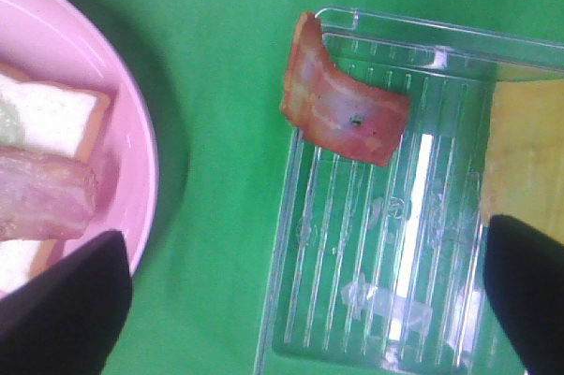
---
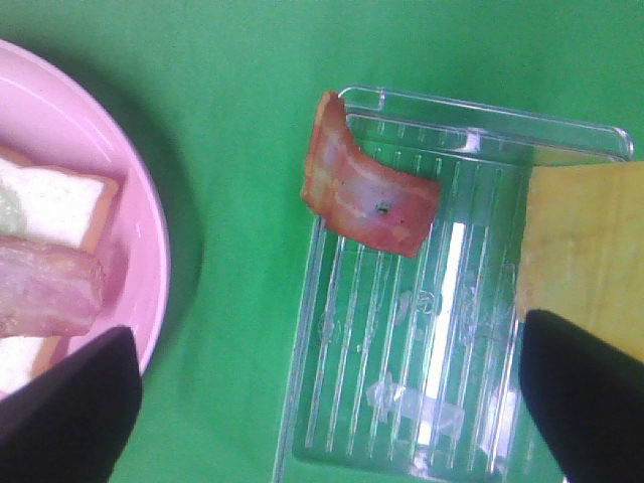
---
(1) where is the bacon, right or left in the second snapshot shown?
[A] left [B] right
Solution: A
